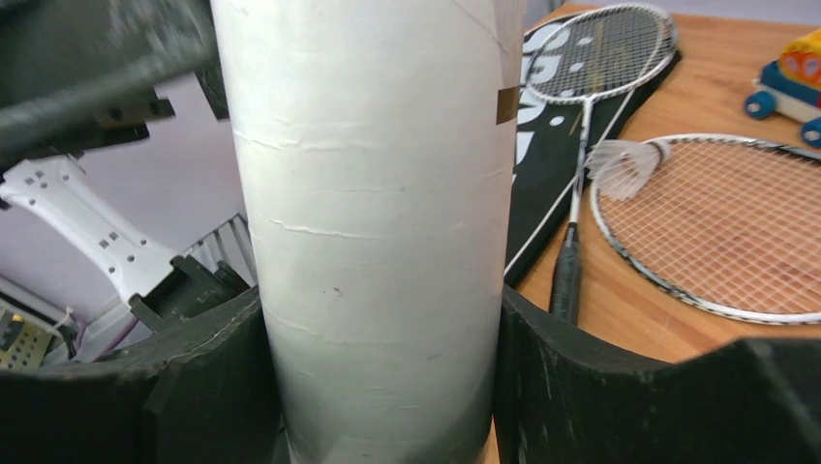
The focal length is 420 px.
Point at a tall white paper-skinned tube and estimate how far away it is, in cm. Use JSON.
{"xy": [368, 242], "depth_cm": 7.4}
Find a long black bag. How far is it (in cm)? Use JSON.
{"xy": [548, 164], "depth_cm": 48.6}
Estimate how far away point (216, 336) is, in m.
0.086
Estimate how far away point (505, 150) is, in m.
0.081
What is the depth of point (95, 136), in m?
0.160
